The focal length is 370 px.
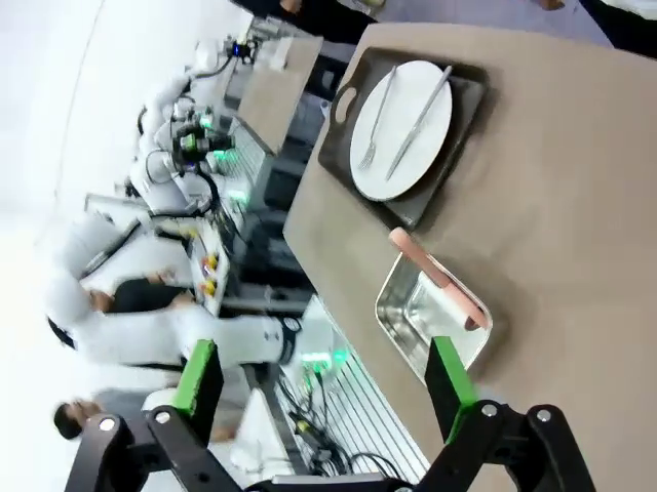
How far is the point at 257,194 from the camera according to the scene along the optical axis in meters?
1.84

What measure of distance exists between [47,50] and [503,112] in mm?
4377

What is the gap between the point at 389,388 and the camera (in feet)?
1.82

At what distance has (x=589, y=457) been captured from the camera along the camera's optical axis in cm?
27.3

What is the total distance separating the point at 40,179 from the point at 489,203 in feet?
15.50

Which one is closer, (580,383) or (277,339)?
(580,383)

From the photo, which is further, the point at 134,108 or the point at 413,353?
the point at 134,108

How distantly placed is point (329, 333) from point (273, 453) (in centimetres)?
48.0

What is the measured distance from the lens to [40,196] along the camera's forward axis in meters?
3.48

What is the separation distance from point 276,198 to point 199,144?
3.632 ft

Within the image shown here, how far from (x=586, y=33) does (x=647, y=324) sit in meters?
1.35

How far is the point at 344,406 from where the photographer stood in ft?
2.88

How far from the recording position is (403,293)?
53.8 centimetres

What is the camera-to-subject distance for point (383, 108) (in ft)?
2.17

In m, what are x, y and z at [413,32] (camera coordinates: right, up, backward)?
(0.165, 0.438, -0.637)

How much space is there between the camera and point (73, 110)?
3189mm

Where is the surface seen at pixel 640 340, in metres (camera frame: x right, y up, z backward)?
(0.297, -0.084, -0.261)

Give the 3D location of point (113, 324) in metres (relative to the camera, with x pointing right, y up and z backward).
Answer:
(-0.472, -0.155, -0.710)

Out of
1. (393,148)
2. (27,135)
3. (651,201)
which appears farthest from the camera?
(27,135)

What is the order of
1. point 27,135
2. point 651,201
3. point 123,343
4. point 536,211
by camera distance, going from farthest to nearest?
1. point 27,135
2. point 123,343
3. point 536,211
4. point 651,201

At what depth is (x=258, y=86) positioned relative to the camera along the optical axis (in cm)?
218.5

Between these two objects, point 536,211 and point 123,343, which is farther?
point 123,343

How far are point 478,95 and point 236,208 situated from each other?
1.55m
